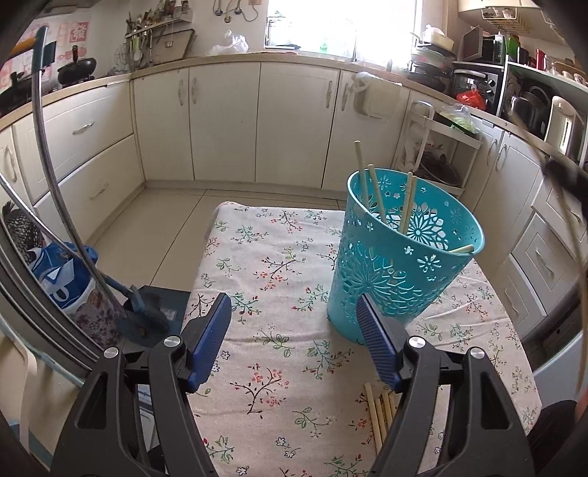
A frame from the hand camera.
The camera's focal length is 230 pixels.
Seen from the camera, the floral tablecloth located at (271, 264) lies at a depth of 311 mm.
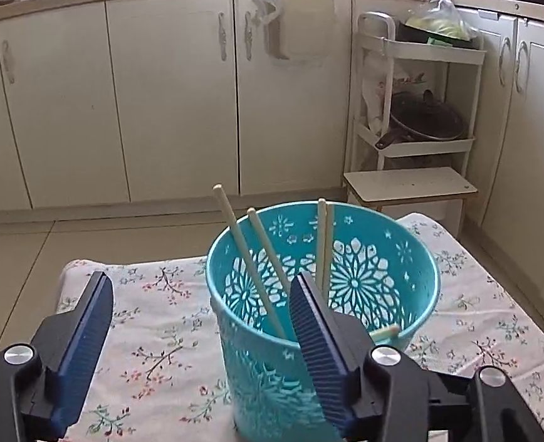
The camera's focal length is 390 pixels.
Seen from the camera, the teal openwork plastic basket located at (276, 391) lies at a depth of 194 mm.
